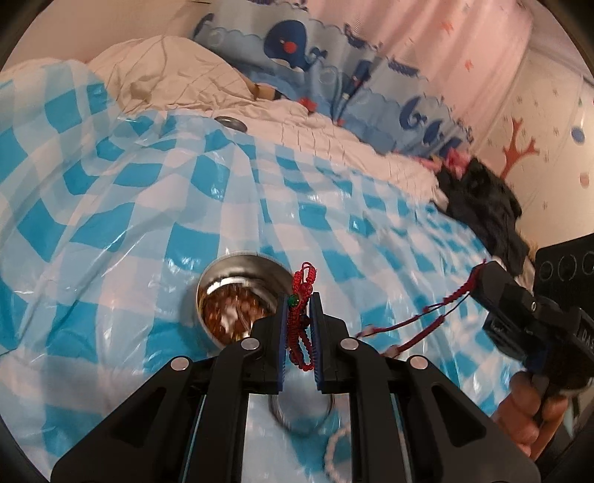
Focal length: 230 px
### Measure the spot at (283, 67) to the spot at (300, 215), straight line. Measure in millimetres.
Best guess: 808 millimetres.

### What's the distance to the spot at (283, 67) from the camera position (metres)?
It's about 0.771 metres away.

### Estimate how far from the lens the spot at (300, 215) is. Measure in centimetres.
The depth is 37.0 centimetres.

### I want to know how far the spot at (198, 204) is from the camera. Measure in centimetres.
The spot at (198, 204) sits about 25.5 centimetres away.

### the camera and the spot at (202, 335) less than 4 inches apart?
No.

